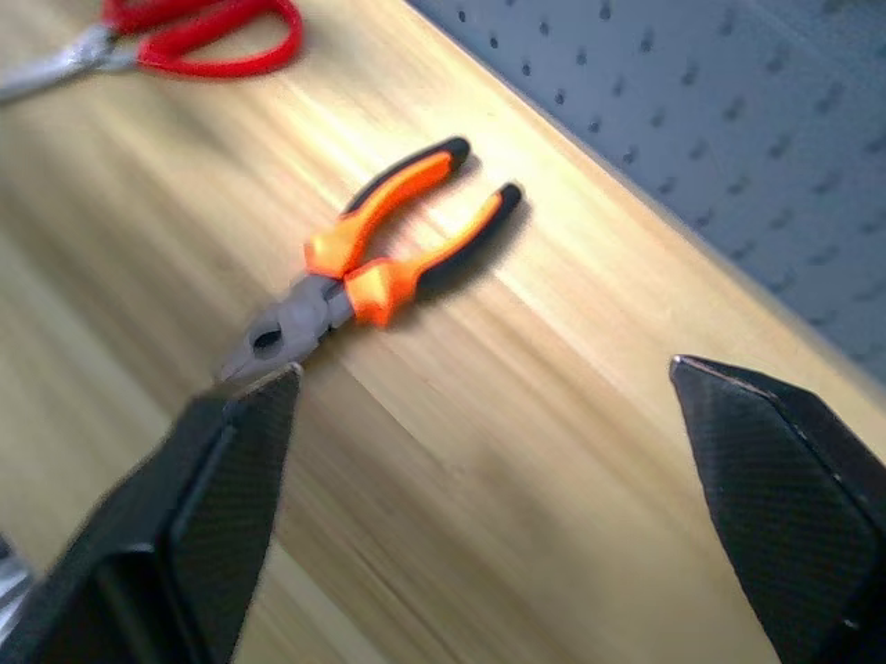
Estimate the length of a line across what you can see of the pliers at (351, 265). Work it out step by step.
True span ≈ 4.3 cm
Endpoints: (320, 232), (396, 312)
Apparent span = √((396 - 320)² + (312 - 232)²) = 110 px
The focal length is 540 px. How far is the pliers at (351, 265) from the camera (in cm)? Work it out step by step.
Depth = focal length · true span / apparent span = 540 · 4.3 / 110 = 21.1 cm
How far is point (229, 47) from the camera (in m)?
0.267
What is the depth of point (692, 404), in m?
0.096
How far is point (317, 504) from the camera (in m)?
0.179
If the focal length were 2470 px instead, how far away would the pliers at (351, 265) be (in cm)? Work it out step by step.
Depth = focal length · true span / apparent span = 2470 · 4.3 / 110 = 96.6 cm
